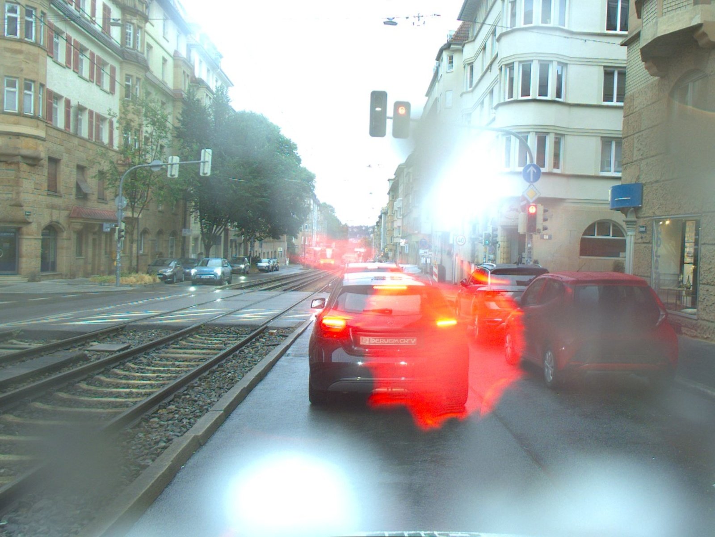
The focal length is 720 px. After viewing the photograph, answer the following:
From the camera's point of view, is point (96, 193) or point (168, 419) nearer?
point (168, 419)

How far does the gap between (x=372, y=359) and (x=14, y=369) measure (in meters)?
5.10

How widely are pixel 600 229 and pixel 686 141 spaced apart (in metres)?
23.3

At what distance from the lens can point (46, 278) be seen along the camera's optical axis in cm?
3760

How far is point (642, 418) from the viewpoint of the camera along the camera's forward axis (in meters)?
8.80

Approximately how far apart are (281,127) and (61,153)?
139ft

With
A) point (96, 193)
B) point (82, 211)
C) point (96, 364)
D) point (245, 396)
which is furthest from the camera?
point (96, 193)

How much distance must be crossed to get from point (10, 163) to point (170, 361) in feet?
86.5

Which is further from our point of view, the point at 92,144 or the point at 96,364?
the point at 92,144

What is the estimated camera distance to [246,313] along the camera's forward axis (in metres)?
20.0

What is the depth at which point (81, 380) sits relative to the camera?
945 cm

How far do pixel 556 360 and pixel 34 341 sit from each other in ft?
32.8

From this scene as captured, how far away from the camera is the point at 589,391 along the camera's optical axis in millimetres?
8878

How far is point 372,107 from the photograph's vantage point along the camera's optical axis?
21751 mm

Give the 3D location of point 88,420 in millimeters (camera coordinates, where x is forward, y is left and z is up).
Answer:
(7629, 2794, -1507)

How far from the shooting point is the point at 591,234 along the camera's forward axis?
3890cm

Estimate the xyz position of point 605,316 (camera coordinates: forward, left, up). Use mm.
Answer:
(8986, -3124, -579)

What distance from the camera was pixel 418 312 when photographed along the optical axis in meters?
7.58

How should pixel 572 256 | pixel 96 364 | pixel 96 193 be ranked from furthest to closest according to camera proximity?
pixel 96 193 > pixel 572 256 > pixel 96 364

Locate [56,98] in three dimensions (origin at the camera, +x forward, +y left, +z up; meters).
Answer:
(38.50, 15.82, 8.52)

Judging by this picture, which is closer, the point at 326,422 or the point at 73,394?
the point at 326,422

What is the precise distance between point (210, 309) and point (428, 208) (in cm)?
5280

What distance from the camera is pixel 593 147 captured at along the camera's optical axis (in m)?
34.1
